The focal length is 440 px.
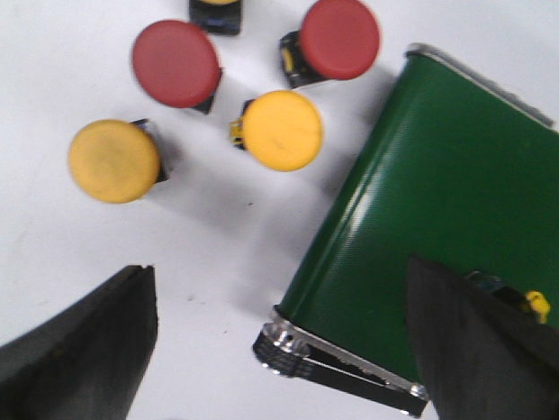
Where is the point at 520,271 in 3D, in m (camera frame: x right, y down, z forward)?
(0.128, 0.033, 0.239)

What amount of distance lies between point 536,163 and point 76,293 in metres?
0.27

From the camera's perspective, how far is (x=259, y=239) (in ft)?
0.94

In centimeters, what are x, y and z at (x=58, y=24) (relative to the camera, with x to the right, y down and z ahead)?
(-12.6, -10.5, 25.1)

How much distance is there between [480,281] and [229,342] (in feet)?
0.52

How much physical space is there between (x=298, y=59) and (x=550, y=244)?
16.6 cm

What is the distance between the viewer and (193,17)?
23.3 cm

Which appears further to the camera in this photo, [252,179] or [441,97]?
[252,179]

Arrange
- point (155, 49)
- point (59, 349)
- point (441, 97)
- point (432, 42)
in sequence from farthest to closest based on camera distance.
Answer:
point (432, 42) → point (441, 97) → point (155, 49) → point (59, 349)

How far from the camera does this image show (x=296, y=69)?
23.5cm

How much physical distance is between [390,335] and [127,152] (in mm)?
158

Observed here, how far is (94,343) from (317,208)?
0.713ft

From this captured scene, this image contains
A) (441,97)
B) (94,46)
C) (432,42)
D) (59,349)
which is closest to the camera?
(59,349)

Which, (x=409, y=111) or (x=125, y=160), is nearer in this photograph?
(x=125, y=160)

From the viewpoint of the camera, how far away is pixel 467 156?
22.4 cm

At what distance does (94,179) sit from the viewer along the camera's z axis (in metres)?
0.20

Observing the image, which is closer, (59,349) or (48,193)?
(59,349)

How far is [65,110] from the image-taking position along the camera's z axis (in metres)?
0.26

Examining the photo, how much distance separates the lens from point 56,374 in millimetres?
68

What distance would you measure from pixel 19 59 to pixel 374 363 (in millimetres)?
256

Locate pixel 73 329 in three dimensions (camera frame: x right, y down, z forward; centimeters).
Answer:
(-3.6, 2.1, 8.0)

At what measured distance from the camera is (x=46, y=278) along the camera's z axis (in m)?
0.27

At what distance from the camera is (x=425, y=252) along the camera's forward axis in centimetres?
23.0
